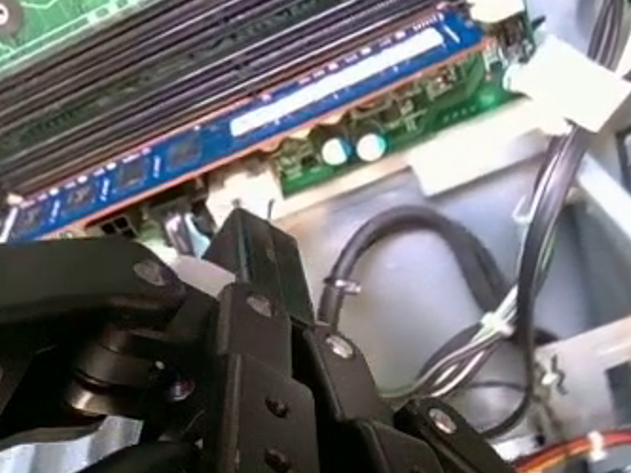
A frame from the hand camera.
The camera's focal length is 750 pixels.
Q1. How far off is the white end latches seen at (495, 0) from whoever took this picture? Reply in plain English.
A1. It's roughly 18.7 cm from the lens.

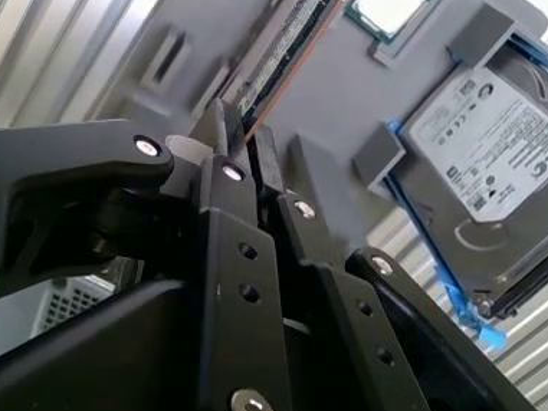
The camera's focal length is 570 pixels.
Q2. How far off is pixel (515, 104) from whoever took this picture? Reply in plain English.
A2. It's roughly 30.5 cm from the lens.

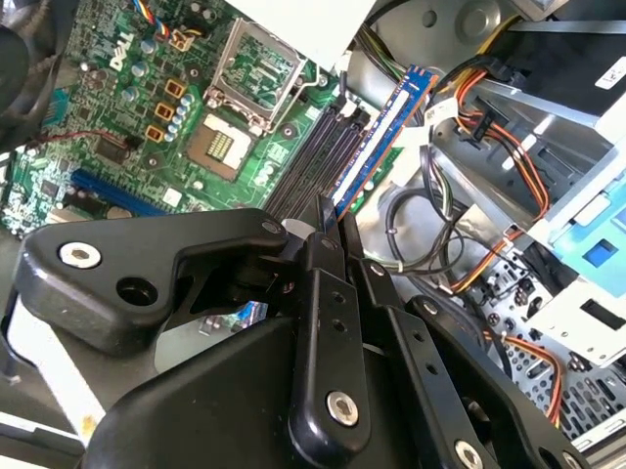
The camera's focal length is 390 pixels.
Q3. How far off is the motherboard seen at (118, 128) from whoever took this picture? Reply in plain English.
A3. It's roughly 28.3 cm from the lens.

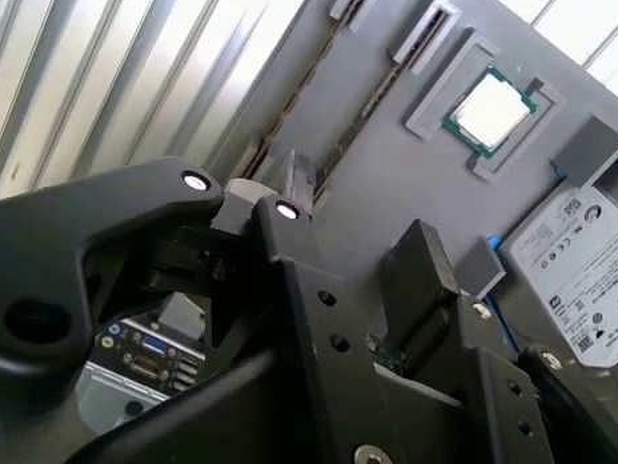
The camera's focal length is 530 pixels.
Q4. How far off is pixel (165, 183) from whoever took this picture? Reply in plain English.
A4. It's roughly 10.0 cm from the lens.

